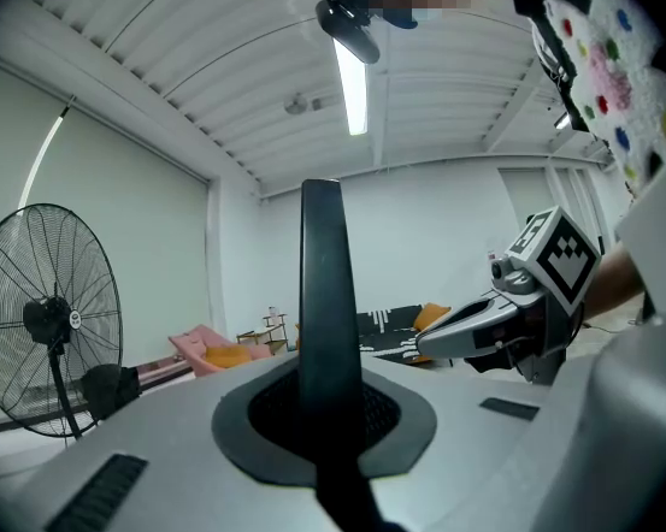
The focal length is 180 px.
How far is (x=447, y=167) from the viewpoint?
92.53 inches

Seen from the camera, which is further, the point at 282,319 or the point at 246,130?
the point at 282,319

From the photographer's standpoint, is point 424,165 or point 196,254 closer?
point 196,254

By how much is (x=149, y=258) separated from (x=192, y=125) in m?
1.414

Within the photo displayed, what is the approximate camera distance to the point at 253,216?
249.4 centimetres

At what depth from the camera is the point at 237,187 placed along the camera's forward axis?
7.171ft

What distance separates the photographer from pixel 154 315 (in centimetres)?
104.0

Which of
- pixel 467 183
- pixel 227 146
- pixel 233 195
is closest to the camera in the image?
pixel 227 146

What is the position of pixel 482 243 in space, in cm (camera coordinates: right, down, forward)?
(210.1, -29.8, 217.9)

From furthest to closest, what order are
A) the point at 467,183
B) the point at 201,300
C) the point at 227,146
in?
1. the point at 467,183
2. the point at 227,146
3. the point at 201,300

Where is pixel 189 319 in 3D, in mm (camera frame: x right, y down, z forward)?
(-1322, 512, 1371)

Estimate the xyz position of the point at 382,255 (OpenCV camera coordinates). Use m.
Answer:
(0.670, -0.137, 2.431)

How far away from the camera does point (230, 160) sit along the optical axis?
1.936 meters

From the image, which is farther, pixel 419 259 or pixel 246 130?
pixel 419 259

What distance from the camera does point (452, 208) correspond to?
90.60 inches

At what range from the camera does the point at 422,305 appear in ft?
7.441

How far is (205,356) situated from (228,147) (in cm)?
228.8

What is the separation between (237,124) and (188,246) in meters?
1.395

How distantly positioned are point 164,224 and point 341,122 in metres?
2.108

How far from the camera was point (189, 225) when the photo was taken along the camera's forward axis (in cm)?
154.7

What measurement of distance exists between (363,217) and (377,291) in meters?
1.059

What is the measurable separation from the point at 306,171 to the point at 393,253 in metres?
1.774

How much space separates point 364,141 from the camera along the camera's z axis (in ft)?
6.771
